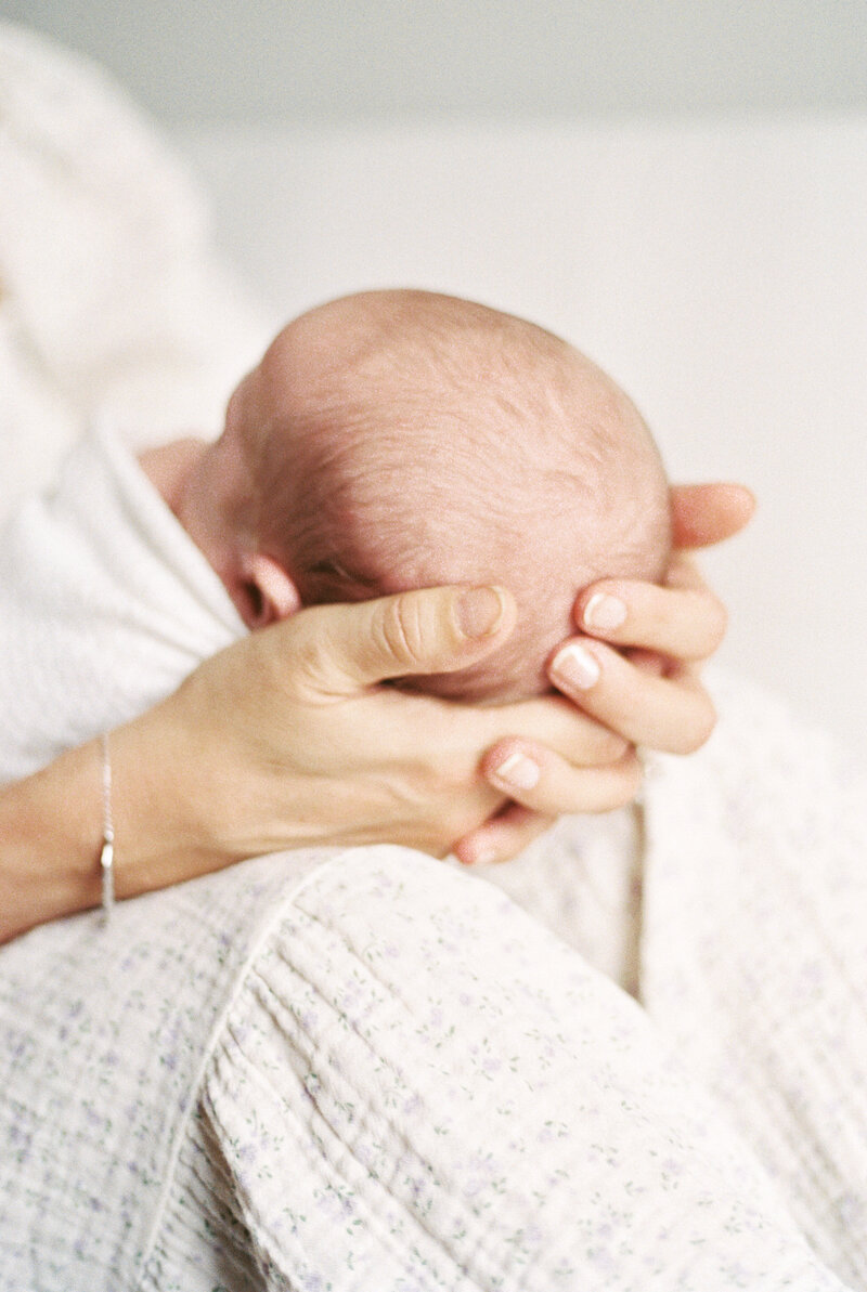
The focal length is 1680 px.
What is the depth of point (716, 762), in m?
0.552
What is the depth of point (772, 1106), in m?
0.493
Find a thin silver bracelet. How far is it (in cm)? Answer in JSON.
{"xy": [107, 835], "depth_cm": 49.0}
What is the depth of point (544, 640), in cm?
48.1
